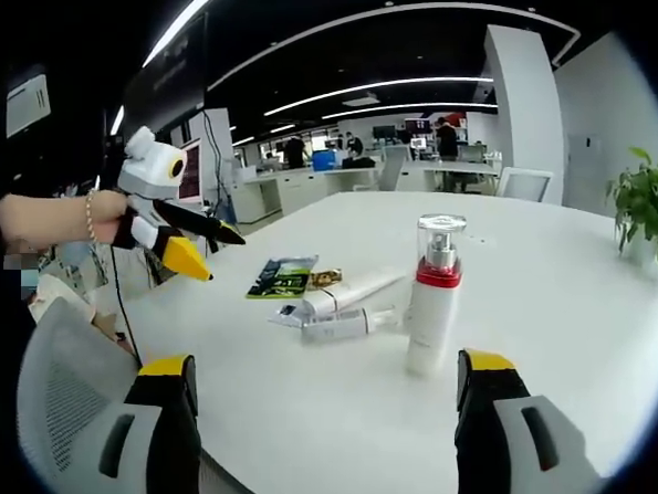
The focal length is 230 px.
Of the two, the pump bottle at x=429, y=297 and the surface at x=190, y=147, the farther is the surface at x=190, y=147.
Of the two, the surface at x=163, y=243 and the surface at x=352, y=100, the farther is the surface at x=352, y=100.
Of the two, the surface at x=347, y=412 and the surface at x=257, y=151, the farther is the surface at x=257, y=151.
Of the two, the surface at x=396, y=109 and the surface at x=347, y=232, the farther is the surface at x=396, y=109.
